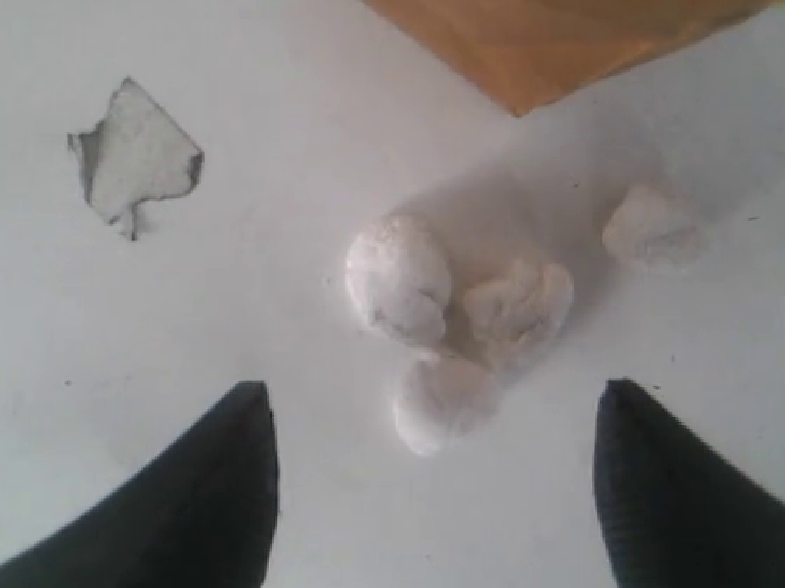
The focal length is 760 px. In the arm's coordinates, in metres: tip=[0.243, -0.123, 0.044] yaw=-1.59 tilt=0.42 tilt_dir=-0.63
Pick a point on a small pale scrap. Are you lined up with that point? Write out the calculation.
Small pale scrap: at (137, 159)
Where the gripper would land: (398, 394)
Error right in the image ~ -0.047 m
Error up in the image ~ 0.044 m
Image right, in the arm's axes = (cos(yaw), sin(yaw)) = (cos(-1.59), sin(-1.59)) = (-0.019, -1.000)
Image up, in the arm's axes = (-sin(yaw), cos(yaw)) = (1.000, -0.019)
Move = error right * image right + error up * image up = -0.047 * (-0.019, -1.000) + 0.044 * (1.000, -0.019) = (0.045, 0.046) m
New position = tip + move = (0.243, -0.123) + (0.045, 0.046) = (0.288, -0.077) m
Distance to move = sqrt(0.045**2 + 0.046**2) = 0.064 m
Lined up (within 0.02 m)? 0.064 >= 0.02, so no
